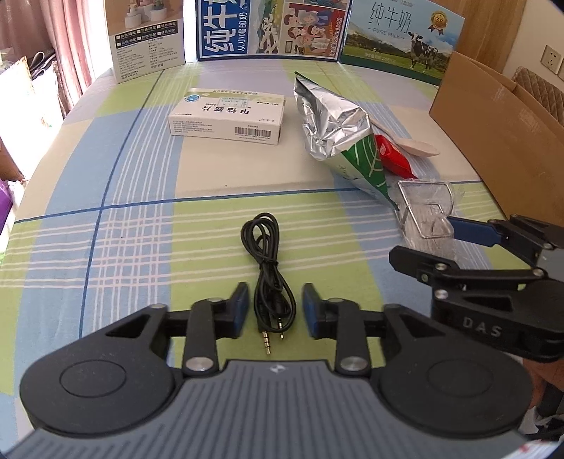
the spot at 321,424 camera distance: 4.0 cm
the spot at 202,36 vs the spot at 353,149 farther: The spot at 202,36
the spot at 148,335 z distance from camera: 7.1 cm
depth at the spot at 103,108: 29.5 cm
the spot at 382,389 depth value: 4.8 cm
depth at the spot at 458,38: 37.0 cm
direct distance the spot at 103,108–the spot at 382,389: 42.5 cm
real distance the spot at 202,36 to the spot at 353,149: 36.7 cm
